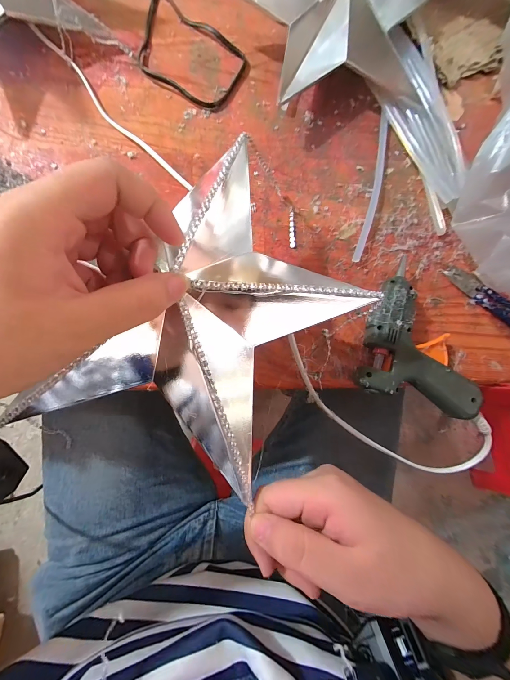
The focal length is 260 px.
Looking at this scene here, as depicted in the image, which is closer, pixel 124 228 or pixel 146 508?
pixel 124 228

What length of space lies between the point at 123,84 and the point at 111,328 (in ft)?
1.121

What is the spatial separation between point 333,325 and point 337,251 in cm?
8.1

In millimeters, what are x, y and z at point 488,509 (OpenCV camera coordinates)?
(807, 586, 909)

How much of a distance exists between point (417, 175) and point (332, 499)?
13.40 inches

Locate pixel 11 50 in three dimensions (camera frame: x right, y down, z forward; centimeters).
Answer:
(-27.3, -32.6, 29.6)

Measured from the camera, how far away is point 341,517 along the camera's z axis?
0.148 m

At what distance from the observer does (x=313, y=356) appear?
251 millimetres

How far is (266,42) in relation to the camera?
319 mm

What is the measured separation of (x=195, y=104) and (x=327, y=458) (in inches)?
17.81

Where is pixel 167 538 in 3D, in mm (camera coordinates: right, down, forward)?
(-109, 248, 328)

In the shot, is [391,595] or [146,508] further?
[146,508]

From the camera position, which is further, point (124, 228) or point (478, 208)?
point (478, 208)

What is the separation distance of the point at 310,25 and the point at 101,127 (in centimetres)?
24.2

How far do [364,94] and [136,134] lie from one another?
0.265 metres

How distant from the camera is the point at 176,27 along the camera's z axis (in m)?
0.313

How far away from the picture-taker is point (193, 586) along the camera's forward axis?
0.788 ft

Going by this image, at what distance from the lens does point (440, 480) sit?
884 millimetres

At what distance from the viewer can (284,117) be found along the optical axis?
0.302 m

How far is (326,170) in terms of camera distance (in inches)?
11.50

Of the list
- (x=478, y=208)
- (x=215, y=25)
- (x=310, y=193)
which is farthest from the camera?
(x=215, y=25)

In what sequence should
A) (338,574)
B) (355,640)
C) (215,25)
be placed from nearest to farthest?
1. (338,574)
2. (355,640)
3. (215,25)

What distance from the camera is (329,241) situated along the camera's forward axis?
276 mm
